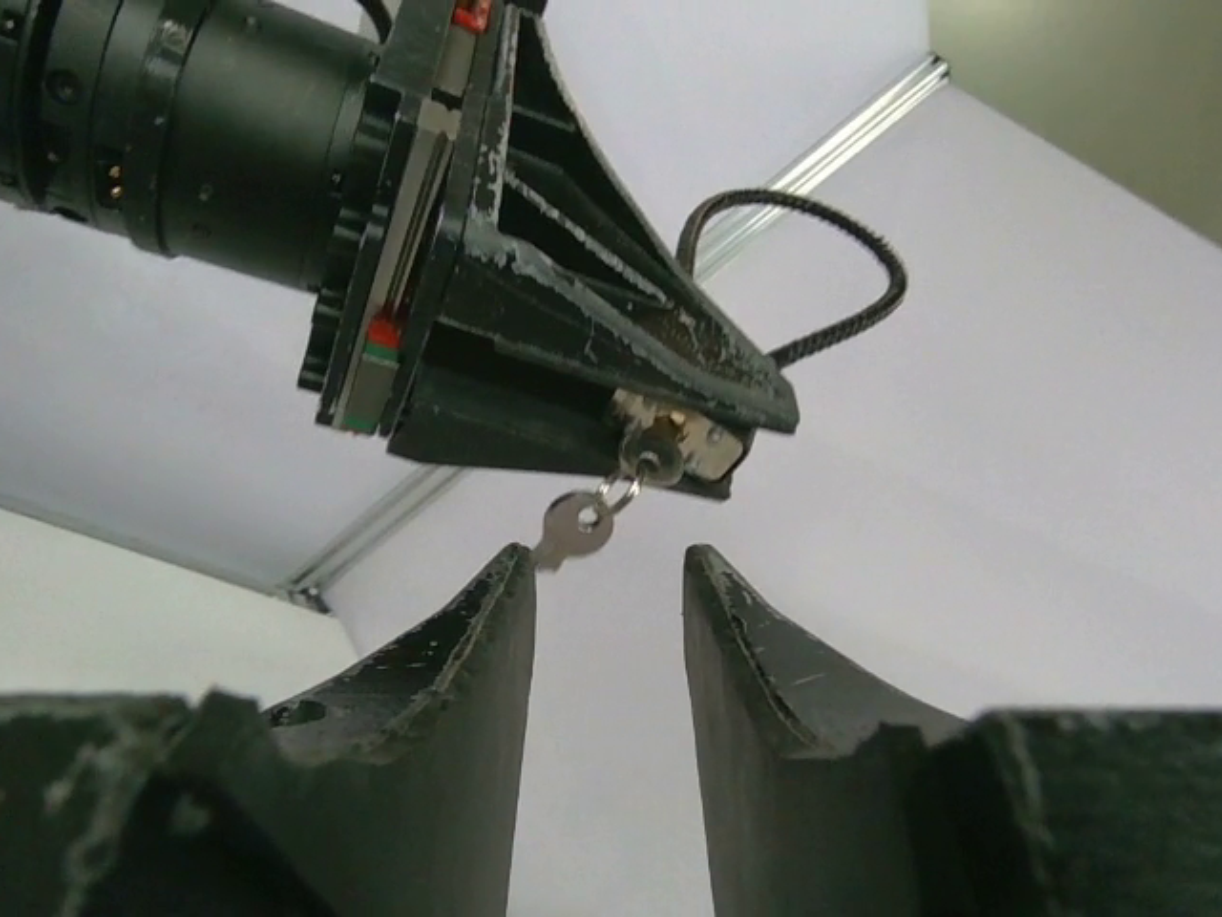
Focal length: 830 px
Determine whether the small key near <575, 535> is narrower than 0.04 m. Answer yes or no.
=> yes
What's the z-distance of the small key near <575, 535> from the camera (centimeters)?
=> The camera is separated from the small key near <575, 535> by 17.9 cm.
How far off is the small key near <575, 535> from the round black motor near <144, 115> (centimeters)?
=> The distance from the round black motor near <144, 115> to the small key near <575, 535> is 11.5 cm.
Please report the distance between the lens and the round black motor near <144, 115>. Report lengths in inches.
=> The estimated depth of the round black motor near <144, 115> from the camera is 5.8 in.
